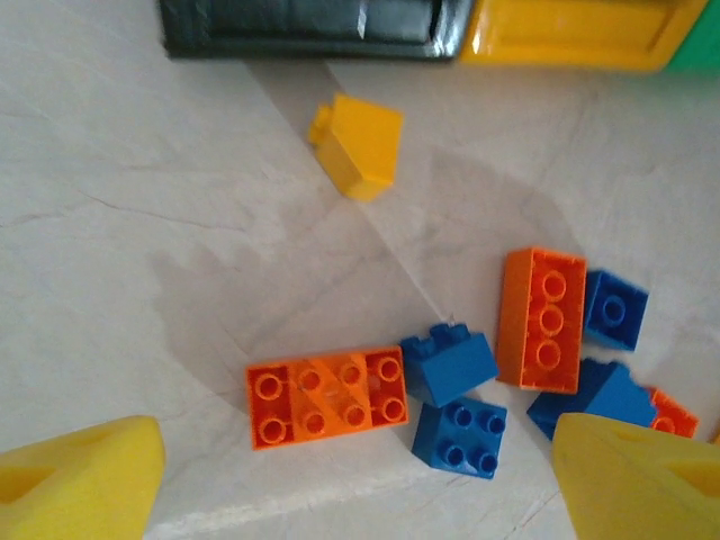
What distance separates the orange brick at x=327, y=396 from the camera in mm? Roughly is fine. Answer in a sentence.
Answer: In camera coordinates, the orange brick at x=327, y=396 has a depth of 173 millimeters.
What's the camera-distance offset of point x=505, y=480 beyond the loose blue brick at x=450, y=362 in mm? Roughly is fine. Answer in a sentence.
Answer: Point x=505, y=480 is more remote from the camera than the loose blue brick at x=450, y=362 by 36 millimeters.
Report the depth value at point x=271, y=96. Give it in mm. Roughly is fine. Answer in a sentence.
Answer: Measured from the camera, point x=271, y=96 is 197 millimeters away.
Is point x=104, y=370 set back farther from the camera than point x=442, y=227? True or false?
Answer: false
